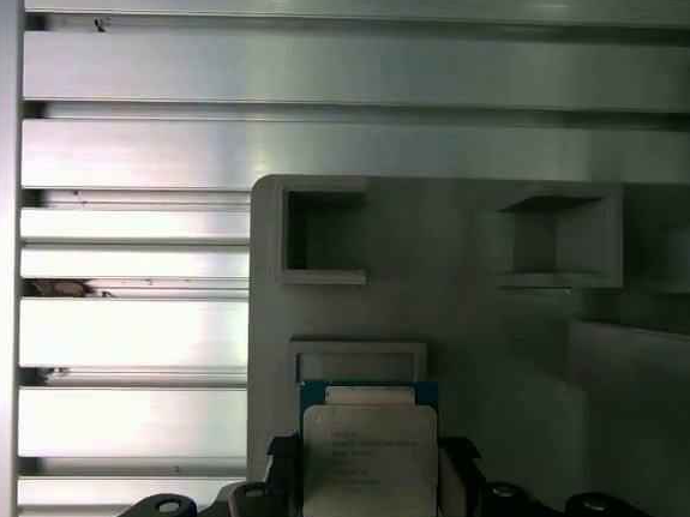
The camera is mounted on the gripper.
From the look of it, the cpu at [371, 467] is 6 inches from the camera.
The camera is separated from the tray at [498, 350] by 8 inches.
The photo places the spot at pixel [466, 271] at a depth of 8 inches.
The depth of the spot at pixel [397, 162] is 8 inches.
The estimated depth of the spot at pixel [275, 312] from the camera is 8 inches.
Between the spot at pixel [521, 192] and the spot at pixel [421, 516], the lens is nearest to the spot at pixel [421, 516].
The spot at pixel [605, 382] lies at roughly 7 inches from the camera.
